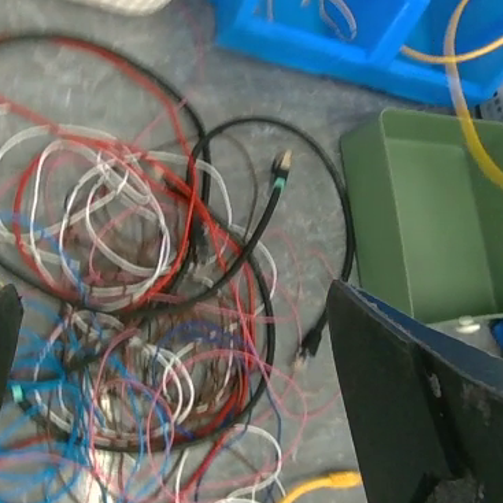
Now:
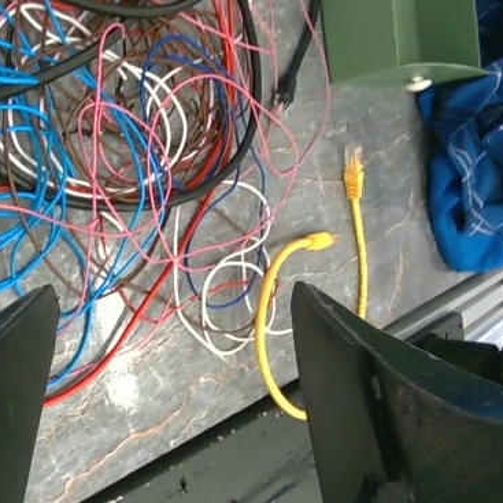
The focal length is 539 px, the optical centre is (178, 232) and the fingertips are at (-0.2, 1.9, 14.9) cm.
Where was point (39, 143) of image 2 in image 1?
[75, 407]
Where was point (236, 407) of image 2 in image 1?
out of view
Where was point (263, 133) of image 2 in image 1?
[285, 382]
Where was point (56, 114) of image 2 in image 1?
[91, 386]
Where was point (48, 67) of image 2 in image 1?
[89, 356]
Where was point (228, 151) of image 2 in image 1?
[240, 401]
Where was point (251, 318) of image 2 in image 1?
out of view
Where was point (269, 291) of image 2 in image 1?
out of view
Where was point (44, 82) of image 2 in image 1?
[86, 363]
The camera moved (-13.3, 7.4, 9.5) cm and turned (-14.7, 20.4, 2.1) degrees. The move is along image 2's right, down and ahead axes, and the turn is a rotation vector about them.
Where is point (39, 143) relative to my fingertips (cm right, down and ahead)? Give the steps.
In image 1: (75, 407)
Lens distortion: small
Without the rotation = (75, 407) rotated by (14.7, -20.4, -2.1) degrees = (-132, 283)
Parallax in x = -132 - 39 = -171 px
Pixels from centre = -132 - 178 = -310 px
Depth = (focal length * move right - pixels from centre * move ahead) / parallax = (539 * (-13.3) - (-310) * 9.5) / (-171) = (-7168.7 - (-2945)) / (-171) = -4223.7 / (-171) = 24.7 cm
Right of the camera = (x - centre x) * depth / focal length = (39 - 178) * 24.7 / 539 = -6.4 cm
Down from the camera = (y - centre y) * depth / focal length = (143 - 232) * 24.7 / 539 = -4.1 cm
Offset = (right, down, depth) - fingertips = (-6.4, -4.1, 24.7) - (-0.2, 1.9, 14.9) = (-6.2, -6.0, 9.8) cm
Between the fingers? no
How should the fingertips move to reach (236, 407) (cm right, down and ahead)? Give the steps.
In image 1: out of view, so can't triangulate
Depth by eye ≈ 34.7 cm
Right of the camera = (x - centre x) * depth / focal length = (236 - 178) * 34.7 / 539 = 3.7 cm
Down from the camera = (y - centre y) * depth / focal length = (407 - 232) * 34.7 / 539 = 11.3 cm
Offset = (right, down, depth) - fingertips = (3.7, 11.3, 34.7) - (-0.2, 1.9, 14.9) = (3.9, 9.4, 19.8) cm
Between the fingers? no
